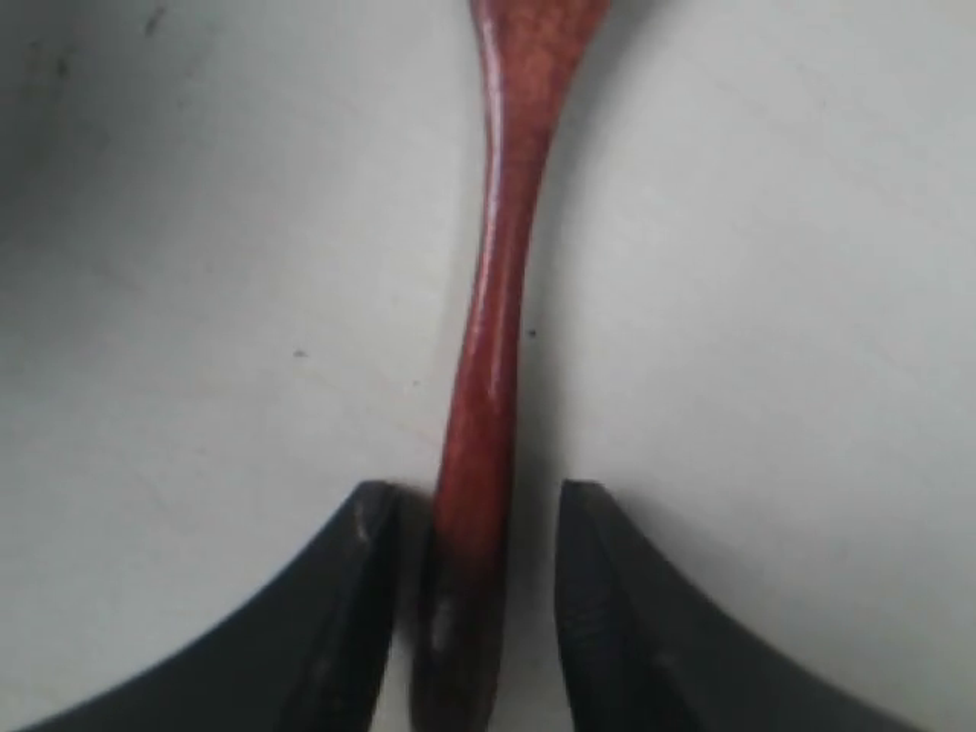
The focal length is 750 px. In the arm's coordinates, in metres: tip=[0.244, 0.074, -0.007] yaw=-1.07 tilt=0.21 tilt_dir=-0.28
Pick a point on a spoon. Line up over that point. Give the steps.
Spoon: at (534, 41)
Spot straight below the gripper: (482, 535)
Error right in the image ≈ 0.005 m
Error up in the image ≈ 0.075 m
Image right, in the arm's axes = (cos(yaw), sin(yaw)) = (cos(-1.07), sin(-1.07)) = (0.480, -0.877)
Image up, in the arm's axes = (-sin(yaw), cos(yaw)) = (0.877, 0.480)
Move = error right × image right + error up × image up = 0.005 × (0.480, -0.877) + 0.075 × (0.877, 0.480) = (0.068, 0.032) m
Target = tip + move = (0.244, 0.074) + (0.068, 0.032) = (0.312, 0.106) m
Distance to move = √(0.068² + 0.032²) = 0.075 m
Lined up already (within 0.02 m)? 0.075 ≥ 0.02, so no
